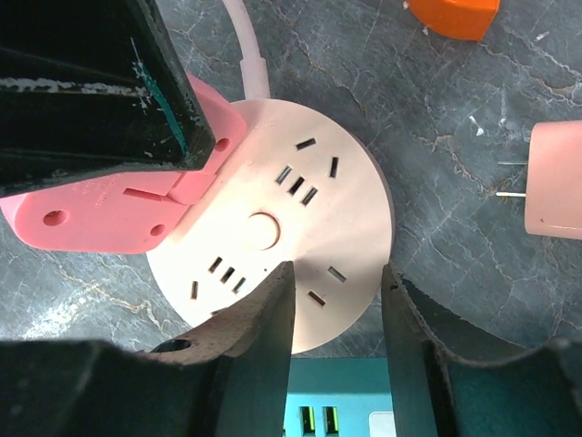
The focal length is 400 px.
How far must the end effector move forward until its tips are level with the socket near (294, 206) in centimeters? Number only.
2
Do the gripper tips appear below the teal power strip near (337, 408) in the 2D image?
no
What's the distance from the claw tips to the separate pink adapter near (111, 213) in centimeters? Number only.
8
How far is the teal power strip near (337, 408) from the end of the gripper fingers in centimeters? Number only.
6
